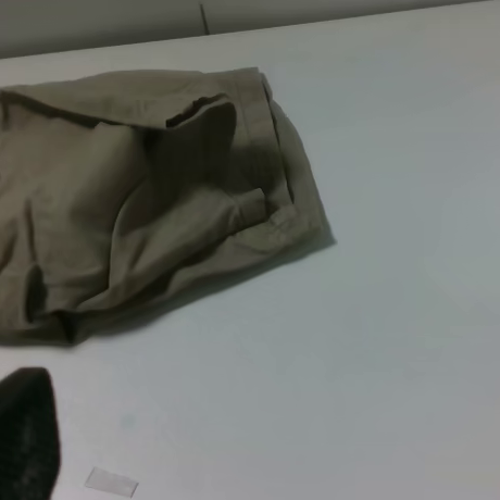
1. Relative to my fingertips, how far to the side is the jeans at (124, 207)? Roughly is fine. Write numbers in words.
Eleven centimetres left.
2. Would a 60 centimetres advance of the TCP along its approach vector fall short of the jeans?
No.
